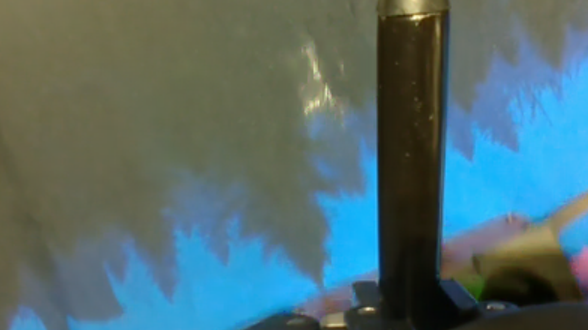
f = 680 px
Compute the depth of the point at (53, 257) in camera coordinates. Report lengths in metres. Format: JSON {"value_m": 0.415}
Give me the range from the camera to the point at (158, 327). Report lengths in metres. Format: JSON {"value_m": 0.410}
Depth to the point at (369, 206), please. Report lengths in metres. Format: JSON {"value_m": 0.395}
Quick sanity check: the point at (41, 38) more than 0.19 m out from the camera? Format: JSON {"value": true}
